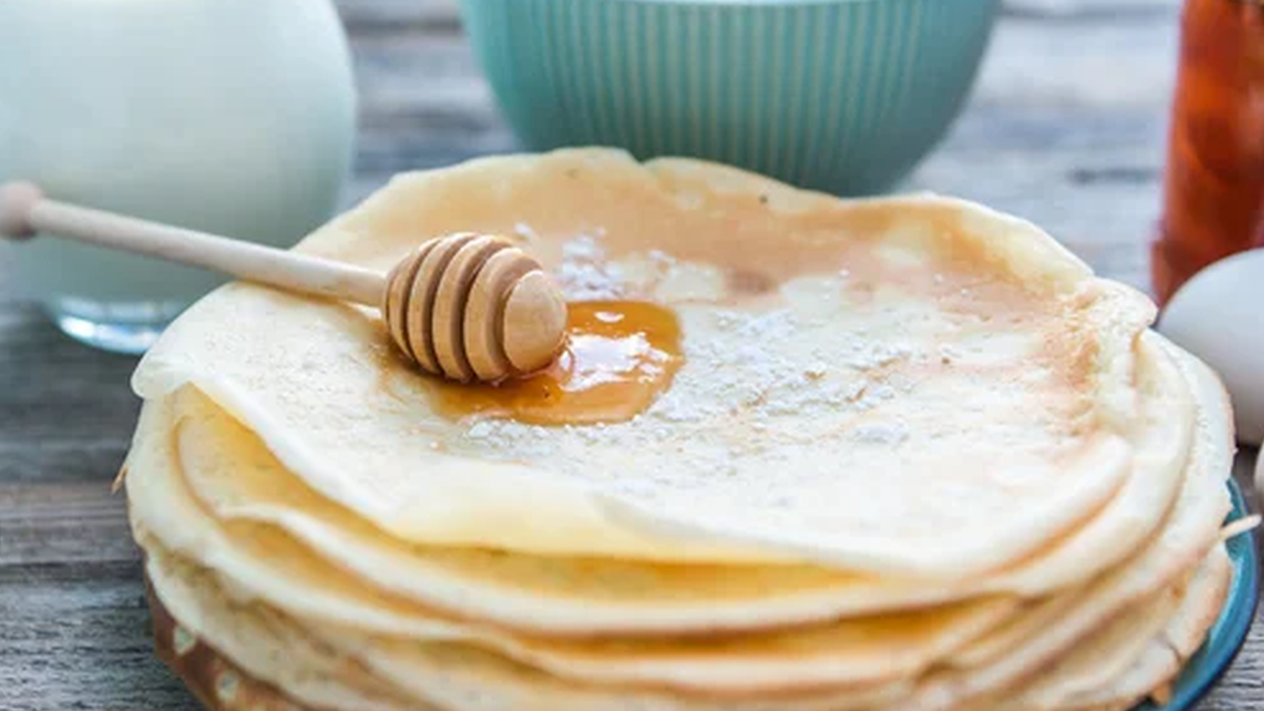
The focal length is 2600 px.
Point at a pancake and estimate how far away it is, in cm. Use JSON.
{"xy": [687, 535], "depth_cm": 49.2}
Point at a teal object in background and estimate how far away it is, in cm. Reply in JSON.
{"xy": [743, 62], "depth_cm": 67.5}
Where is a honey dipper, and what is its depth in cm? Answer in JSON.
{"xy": [415, 295], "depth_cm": 56.8}
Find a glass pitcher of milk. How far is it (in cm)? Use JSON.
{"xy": [147, 19], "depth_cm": 64.4}
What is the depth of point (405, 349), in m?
0.575
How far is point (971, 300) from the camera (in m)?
0.598
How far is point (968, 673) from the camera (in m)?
0.488
